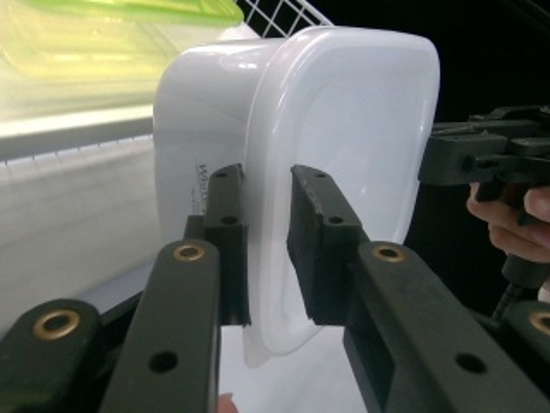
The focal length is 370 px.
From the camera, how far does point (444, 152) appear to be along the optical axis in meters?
0.186

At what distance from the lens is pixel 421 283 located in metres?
0.068

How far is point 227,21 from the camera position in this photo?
9.29 inches

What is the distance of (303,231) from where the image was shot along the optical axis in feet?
0.305

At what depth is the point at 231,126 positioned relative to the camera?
0.407 feet

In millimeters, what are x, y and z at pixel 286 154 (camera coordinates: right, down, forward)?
(3, -15, 108)

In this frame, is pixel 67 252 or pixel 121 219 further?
pixel 121 219

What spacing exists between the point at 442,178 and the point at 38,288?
306mm

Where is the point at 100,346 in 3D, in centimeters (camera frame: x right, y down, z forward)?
(-2.8, 2.2, 5.7)

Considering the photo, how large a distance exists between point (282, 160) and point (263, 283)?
38 mm

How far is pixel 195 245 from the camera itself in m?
0.074

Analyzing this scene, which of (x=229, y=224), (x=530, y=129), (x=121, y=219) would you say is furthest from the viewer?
(x=121, y=219)

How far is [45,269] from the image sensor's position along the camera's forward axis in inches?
11.95

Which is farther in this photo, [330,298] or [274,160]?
[274,160]

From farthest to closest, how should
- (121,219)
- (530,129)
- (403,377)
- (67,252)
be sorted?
(121,219)
(67,252)
(530,129)
(403,377)

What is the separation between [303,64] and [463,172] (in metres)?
0.121

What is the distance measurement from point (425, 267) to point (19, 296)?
317 millimetres

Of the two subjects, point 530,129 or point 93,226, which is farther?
point 93,226

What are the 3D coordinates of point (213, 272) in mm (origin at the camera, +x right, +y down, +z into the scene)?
(-11, 12, 66)

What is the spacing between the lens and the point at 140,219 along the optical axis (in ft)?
1.284

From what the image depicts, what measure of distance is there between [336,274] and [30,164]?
1.271 feet

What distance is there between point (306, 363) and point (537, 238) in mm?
255

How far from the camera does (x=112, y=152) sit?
43.3cm
